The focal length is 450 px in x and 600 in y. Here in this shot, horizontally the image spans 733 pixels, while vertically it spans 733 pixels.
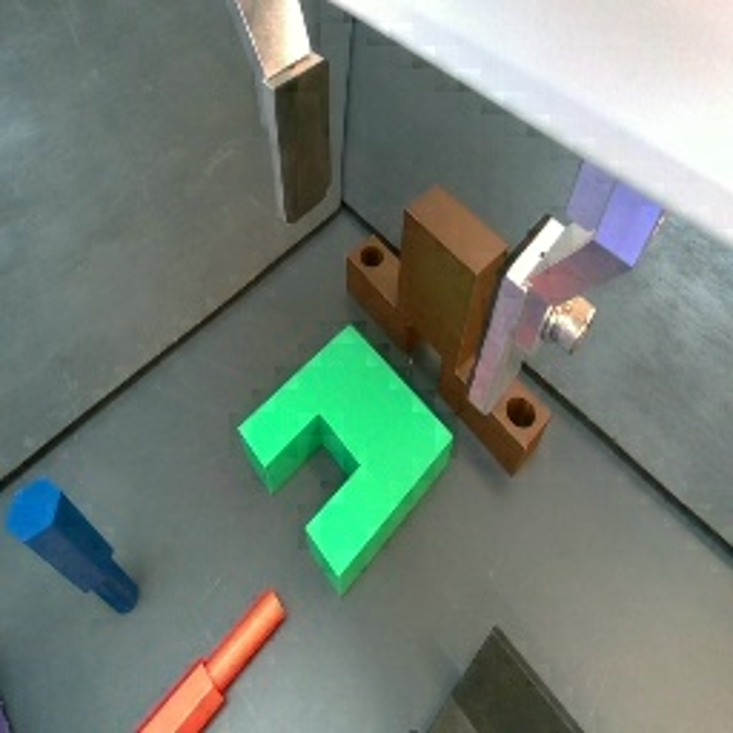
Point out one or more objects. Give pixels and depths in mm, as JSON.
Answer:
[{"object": "red stick", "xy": [221, 671], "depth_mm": 240}]

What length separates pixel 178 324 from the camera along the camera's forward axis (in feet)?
1.164

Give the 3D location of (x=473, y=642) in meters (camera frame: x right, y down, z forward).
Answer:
(0.068, 0.120, 0.261)

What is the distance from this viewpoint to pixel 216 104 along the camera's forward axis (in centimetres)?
36.1

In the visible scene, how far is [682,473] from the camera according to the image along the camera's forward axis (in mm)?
293

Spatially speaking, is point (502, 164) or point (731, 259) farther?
point (502, 164)

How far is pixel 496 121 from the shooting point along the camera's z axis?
1.172 ft

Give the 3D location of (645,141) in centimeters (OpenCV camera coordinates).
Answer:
(4.0, -2.4, 6.1)

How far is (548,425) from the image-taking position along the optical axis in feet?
1.078

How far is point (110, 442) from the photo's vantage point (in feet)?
1.055

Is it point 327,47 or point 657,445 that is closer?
point 657,445

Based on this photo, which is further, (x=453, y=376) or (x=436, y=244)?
(x=453, y=376)

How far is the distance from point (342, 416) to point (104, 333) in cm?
18.4

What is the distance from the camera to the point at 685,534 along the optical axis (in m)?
0.291

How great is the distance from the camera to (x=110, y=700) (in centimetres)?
24.8

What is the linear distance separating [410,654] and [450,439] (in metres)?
0.100

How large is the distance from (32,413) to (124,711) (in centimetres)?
16.6

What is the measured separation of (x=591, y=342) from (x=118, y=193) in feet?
1.159
